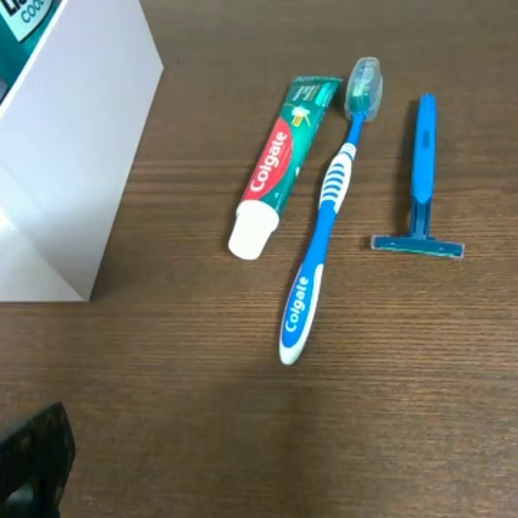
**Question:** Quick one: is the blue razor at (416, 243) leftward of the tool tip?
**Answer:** no

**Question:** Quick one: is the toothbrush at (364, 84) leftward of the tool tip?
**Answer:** no

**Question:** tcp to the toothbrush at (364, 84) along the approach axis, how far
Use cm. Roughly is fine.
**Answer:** 22

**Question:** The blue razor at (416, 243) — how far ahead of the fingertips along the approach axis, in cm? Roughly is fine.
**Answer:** 14

